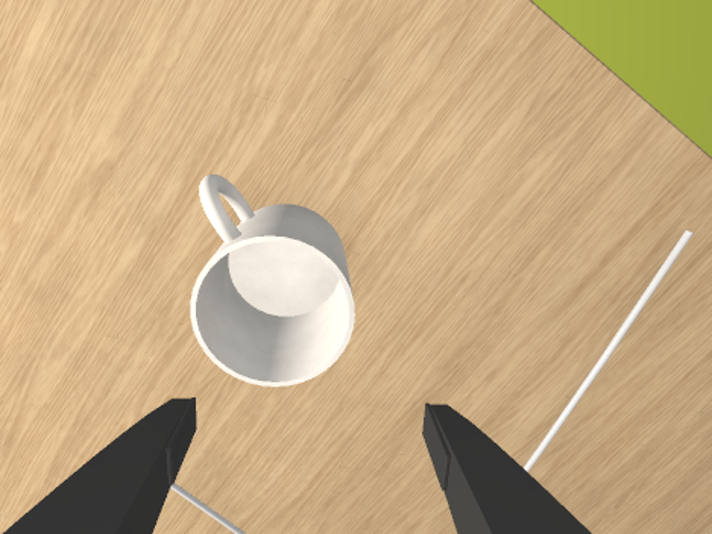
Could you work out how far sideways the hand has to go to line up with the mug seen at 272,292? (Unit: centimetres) 3.2 centimetres to the left.
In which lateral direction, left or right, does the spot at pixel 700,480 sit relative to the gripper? Right.
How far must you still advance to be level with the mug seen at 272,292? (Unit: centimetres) About 17.4 centimetres.
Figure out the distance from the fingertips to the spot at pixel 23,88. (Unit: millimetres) About 287 millimetres.
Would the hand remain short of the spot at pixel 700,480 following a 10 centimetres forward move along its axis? Yes.
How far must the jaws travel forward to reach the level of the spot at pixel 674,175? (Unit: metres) About 0.174 metres.
